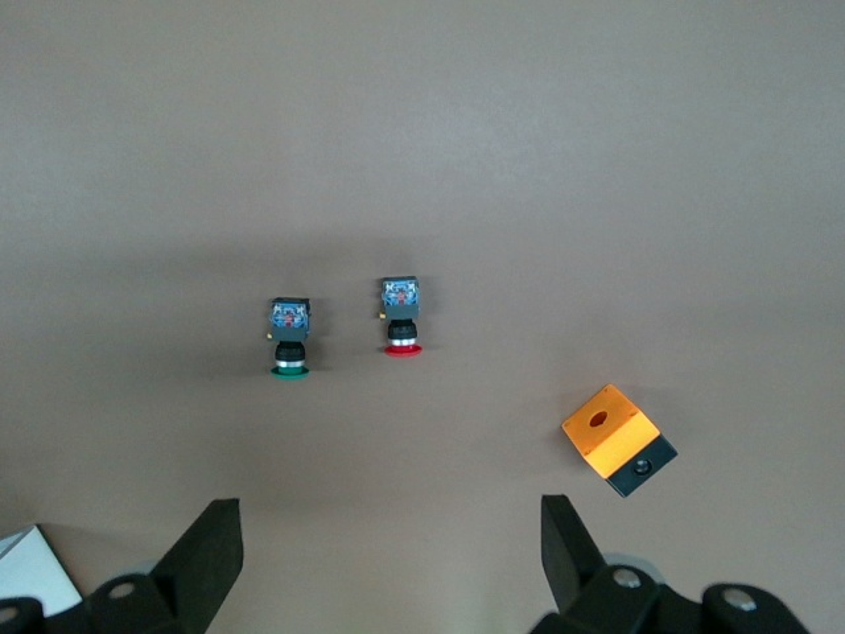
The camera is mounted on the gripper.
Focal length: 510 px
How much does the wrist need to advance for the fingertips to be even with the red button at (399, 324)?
About 34.7 cm.

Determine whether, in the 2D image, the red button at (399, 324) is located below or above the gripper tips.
Above.

